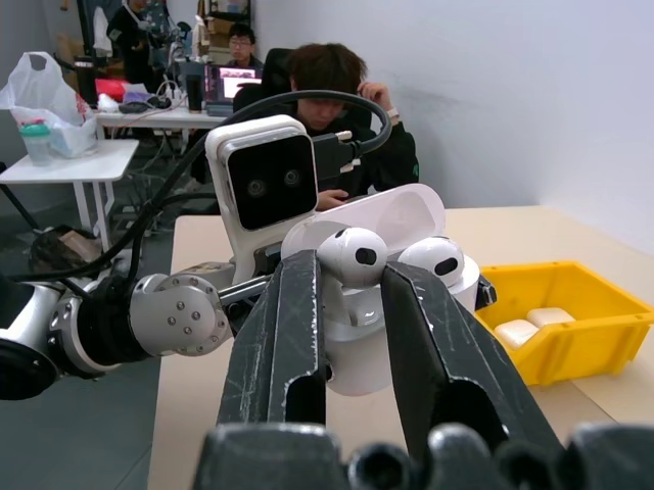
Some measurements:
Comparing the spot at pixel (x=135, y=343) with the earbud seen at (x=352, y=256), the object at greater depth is the spot at pixel (x=135, y=343).
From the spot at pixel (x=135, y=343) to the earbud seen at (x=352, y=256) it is 225 millimetres.
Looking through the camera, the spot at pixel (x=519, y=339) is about 411 millimetres away.
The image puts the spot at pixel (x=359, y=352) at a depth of 118 millimetres.
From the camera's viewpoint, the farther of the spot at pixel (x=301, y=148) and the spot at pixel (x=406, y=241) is the spot at pixel (x=301, y=148).
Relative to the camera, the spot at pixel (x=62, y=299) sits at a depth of 279 millimetres.
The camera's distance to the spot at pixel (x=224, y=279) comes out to 256 millimetres.
